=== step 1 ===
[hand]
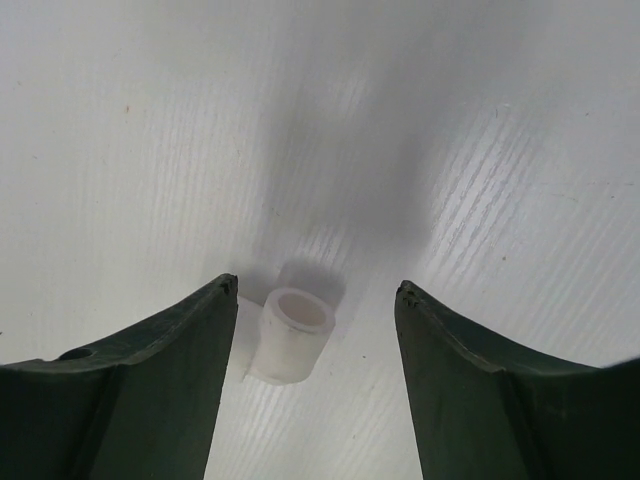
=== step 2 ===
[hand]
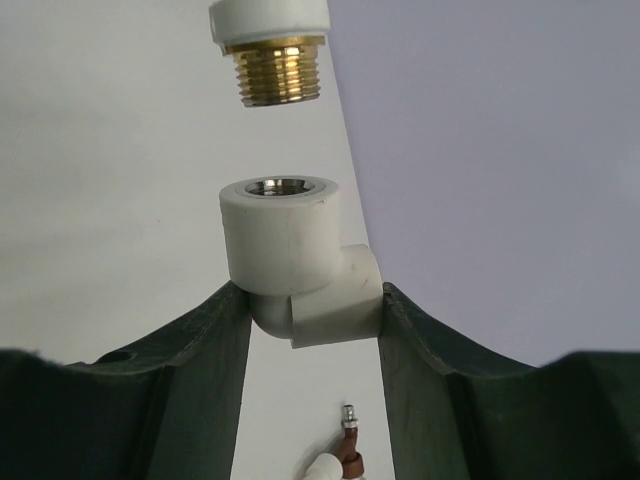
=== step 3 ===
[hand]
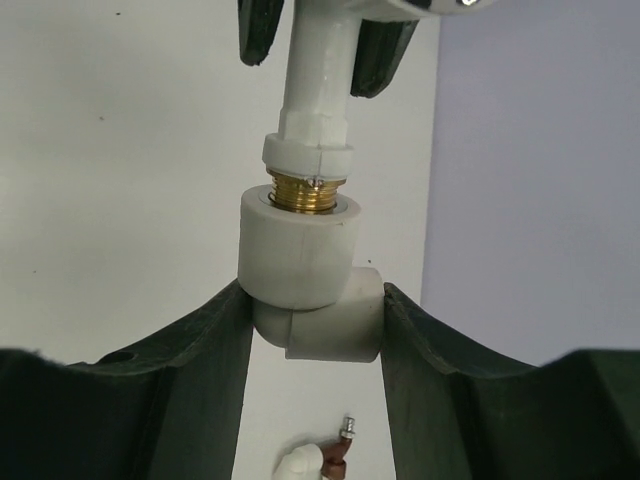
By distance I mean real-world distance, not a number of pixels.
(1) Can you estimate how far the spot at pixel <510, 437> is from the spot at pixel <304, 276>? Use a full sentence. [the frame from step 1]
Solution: Measured in 3D, the distance from the spot at pixel <304, 276> to the spot at pixel <510, 437> is 136mm.
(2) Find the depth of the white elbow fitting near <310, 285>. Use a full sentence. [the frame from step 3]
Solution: The white elbow fitting near <310, 285> has a depth from the camera of 115mm.
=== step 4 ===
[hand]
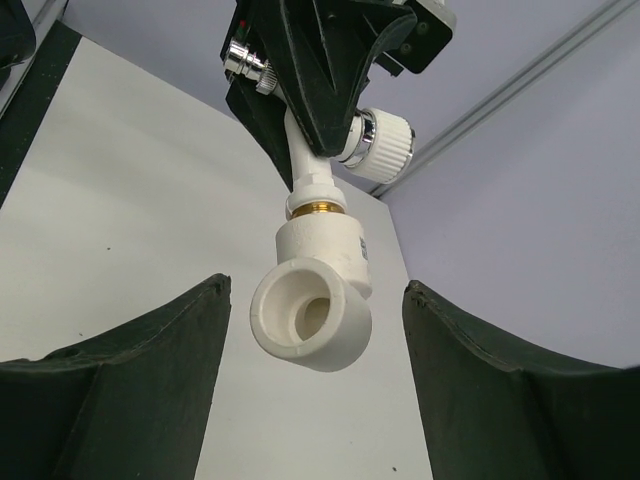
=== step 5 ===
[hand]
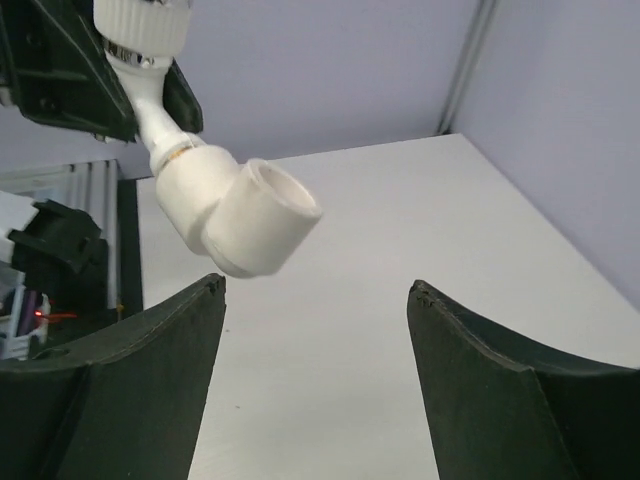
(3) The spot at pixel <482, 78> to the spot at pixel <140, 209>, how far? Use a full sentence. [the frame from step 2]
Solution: The spot at pixel <482, 78> and the spot at pixel <140, 209> sit about 524mm from each other.
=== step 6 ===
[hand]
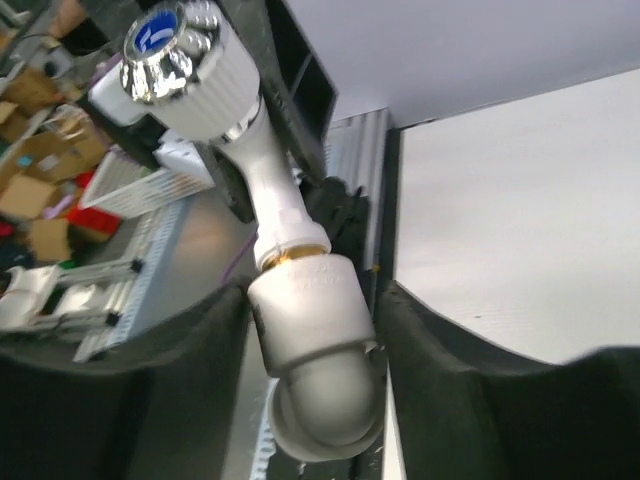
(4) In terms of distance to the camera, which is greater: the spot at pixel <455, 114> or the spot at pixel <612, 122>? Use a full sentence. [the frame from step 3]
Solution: When the spot at pixel <455, 114> and the spot at pixel <612, 122> are compared by camera distance, the farther is the spot at pixel <455, 114>.
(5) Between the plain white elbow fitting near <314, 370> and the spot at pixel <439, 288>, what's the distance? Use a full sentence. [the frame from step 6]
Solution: The segment joining the plain white elbow fitting near <314, 370> and the spot at pixel <439, 288> has a length of 398mm.
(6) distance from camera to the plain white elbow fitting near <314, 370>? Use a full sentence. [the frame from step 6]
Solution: The distance from the camera to the plain white elbow fitting near <314, 370> is 115mm.
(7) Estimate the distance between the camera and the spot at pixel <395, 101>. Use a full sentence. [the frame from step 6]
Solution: The spot at pixel <395, 101> has a depth from the camera of 706mm.
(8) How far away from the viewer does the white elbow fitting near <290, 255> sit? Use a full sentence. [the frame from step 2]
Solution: Seen from the camera, the white elbow fitting near <290, 255> lies at a depth of 113mm.
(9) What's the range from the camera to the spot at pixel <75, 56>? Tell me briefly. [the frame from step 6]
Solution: The camera depth at the spot at pixel <75, 56> is 678mm.
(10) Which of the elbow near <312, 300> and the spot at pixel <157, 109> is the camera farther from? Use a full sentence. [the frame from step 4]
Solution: Of the elbow near <312, 300> and the spot at pixel <157, 109>, the more distant from the viewpoint is the spot at pixel <157, 109>.
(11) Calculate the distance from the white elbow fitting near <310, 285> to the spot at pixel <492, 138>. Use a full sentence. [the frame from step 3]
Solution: The direct distance between the white elbow fitting near <310, 285> and the spot at pixel <492, 138> works out to 688mm.
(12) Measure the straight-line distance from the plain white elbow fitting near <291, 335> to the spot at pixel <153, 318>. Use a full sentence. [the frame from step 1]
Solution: The straight-line distance between the plain white elbow fitting near <291, 335> and the spot at pixel <153, 318> is 77mm.
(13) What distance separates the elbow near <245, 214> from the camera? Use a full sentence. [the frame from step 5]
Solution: The distance from the camera to the elbow near <245, 214> is 137mm.
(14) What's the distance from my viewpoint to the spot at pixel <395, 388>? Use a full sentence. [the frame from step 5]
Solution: Looking through the camera, the spot at pixel <395, 388> is about 480mm away.
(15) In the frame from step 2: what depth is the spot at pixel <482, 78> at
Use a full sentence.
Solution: Along the camera's viewing axis, the spot at pixel <482, 78> is 591mm out.
